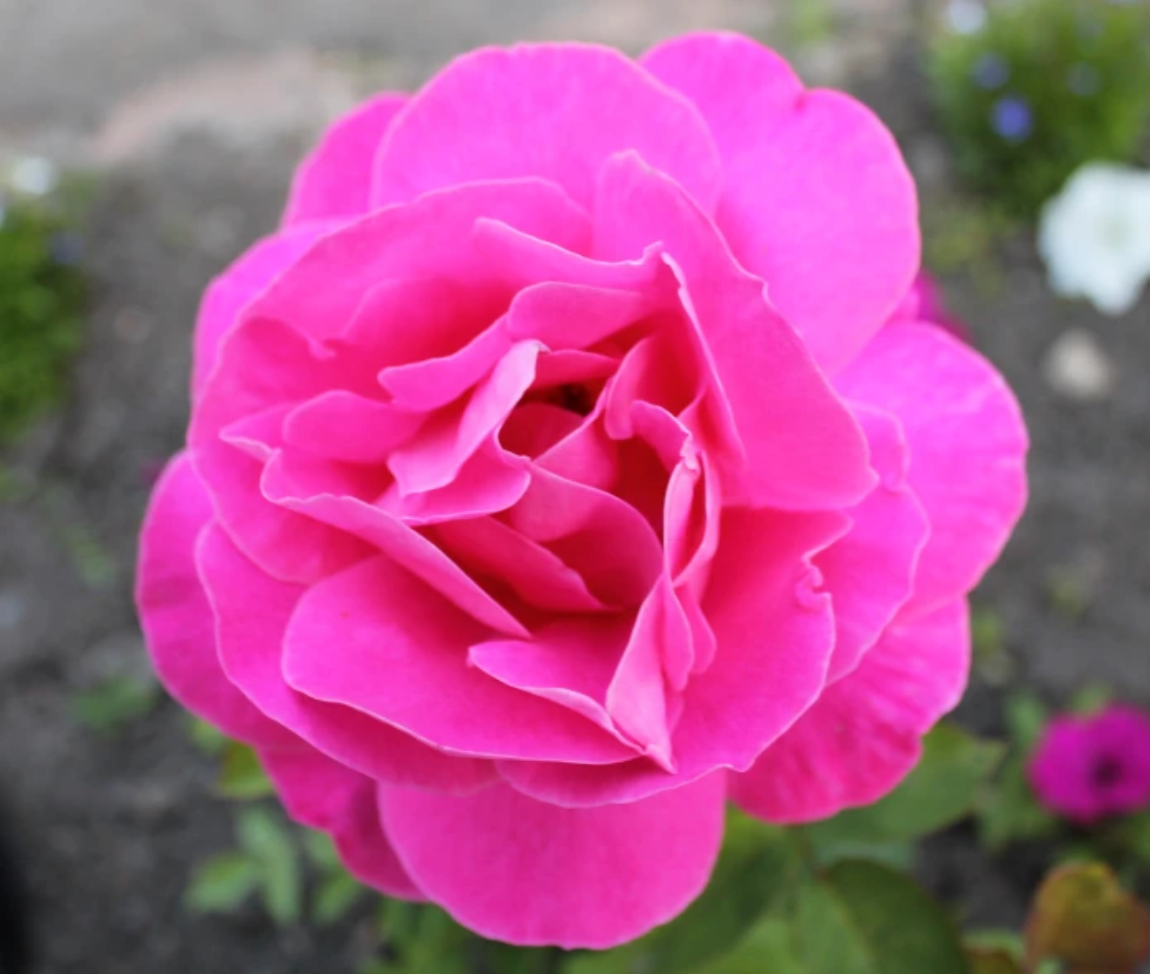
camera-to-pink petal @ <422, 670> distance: 18.3 cm
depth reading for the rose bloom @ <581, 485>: 17.9 cm
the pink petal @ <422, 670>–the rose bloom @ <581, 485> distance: 2.6 cm
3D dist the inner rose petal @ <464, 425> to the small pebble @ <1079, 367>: 44.0 cm
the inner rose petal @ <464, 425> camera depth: 18.4 cm
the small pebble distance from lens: 58.3 cm
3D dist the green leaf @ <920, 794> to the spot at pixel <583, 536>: 8.6 cm
